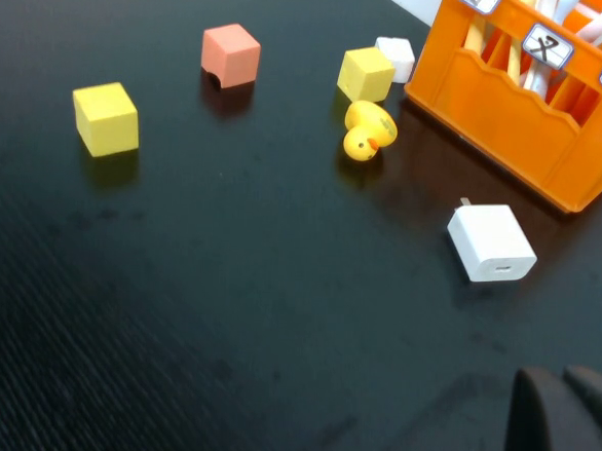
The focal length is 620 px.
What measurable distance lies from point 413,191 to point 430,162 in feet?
0.147

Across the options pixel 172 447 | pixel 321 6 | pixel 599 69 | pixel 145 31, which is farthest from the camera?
pixel 321 6

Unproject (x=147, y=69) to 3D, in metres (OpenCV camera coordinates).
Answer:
(-0.131, -0.133, 0.540)

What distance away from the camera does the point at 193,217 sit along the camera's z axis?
0.448m

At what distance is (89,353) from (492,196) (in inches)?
13.98

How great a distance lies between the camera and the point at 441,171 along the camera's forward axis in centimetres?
54.9

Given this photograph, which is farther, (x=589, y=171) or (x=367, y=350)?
(x=589, y=171)

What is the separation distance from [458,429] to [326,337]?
0.100m

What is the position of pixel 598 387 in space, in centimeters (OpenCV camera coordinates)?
(5.0, 2.7, 10.3)

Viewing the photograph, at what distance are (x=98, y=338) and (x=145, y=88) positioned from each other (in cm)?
23.6

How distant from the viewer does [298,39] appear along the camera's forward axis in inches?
24.57

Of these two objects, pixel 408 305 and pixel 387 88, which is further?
pixel 387 88

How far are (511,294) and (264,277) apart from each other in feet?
0.627

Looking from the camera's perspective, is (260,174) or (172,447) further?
(260,174)

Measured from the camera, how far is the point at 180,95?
0.529 meters

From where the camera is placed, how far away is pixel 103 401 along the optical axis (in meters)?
0.347

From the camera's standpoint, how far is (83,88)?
50.6 cm

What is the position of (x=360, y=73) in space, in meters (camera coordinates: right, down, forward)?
(0.053, -0.136, 0.564)

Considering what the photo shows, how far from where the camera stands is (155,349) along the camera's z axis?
0.374m

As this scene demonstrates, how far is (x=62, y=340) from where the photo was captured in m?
0.365

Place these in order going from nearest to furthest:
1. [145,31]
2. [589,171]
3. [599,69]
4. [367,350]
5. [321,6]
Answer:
[367,350] → [599,69] → [589,171] → [145,31] → [321,6]

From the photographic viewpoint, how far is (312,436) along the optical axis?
0.362m

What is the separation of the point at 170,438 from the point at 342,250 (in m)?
0.186
